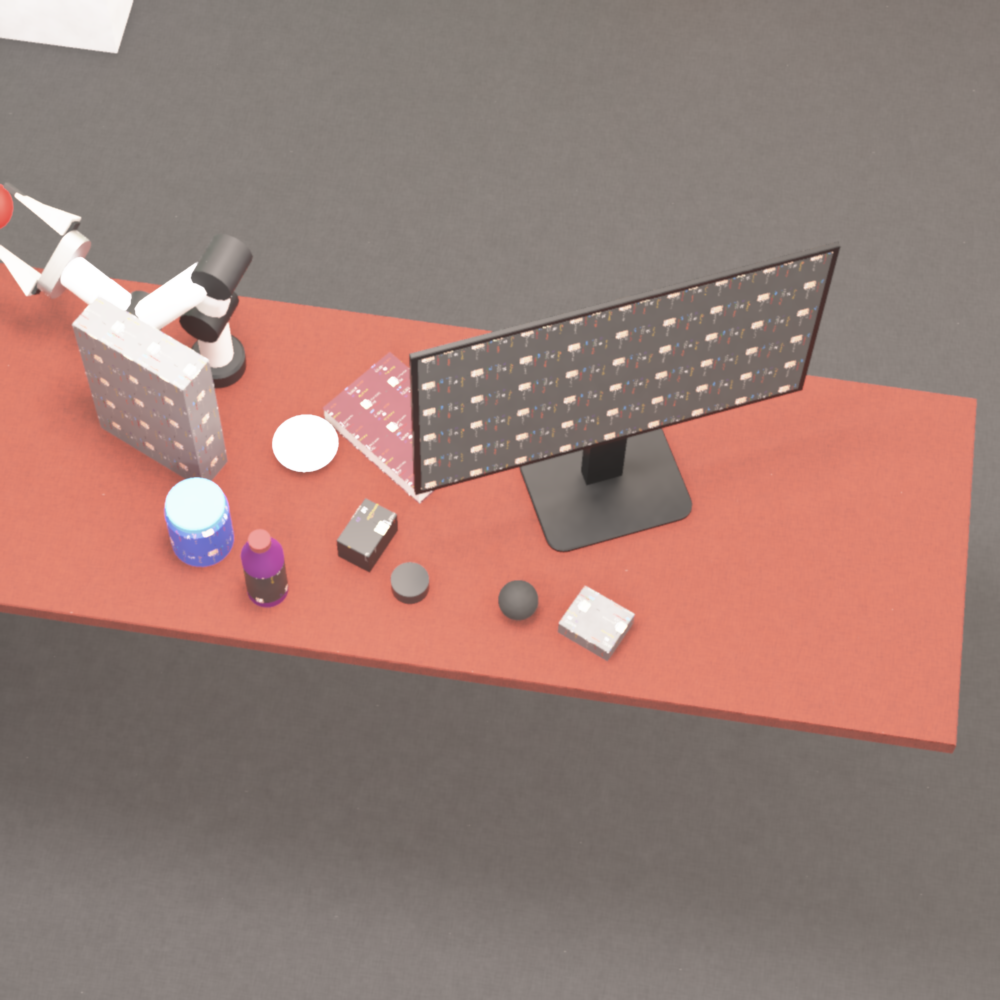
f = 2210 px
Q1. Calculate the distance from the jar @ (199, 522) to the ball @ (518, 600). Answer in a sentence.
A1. That's roughly 0.45 m.

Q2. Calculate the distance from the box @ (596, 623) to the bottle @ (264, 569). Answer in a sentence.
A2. That's roughly 0.46 m.

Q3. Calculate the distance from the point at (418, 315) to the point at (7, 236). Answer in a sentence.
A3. That's roughly 0.82 m.

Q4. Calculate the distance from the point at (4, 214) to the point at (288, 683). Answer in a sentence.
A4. That's roughly 1.08 m.

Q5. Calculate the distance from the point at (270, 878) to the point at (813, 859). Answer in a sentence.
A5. That's roughly 0.91 m.

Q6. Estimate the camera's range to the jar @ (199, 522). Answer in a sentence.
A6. Its depth is about 3.02 m.

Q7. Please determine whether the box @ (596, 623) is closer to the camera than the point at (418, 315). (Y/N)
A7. Y.

